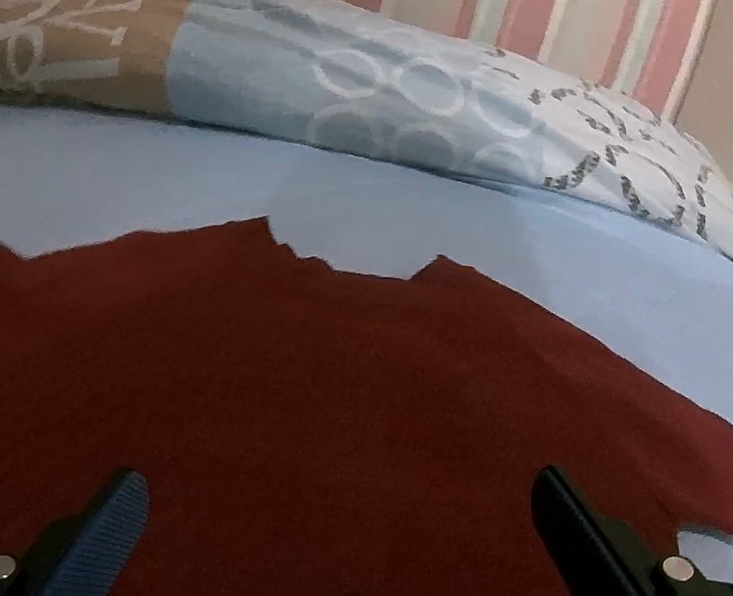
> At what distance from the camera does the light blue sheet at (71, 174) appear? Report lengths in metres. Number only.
0.388
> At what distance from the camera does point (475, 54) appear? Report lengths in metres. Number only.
0.708
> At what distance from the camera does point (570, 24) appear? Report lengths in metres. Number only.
1.234
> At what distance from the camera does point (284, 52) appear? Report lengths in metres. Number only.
0.519
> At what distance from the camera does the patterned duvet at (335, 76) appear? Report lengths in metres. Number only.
0.525
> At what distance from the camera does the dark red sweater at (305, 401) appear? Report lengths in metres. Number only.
0.226
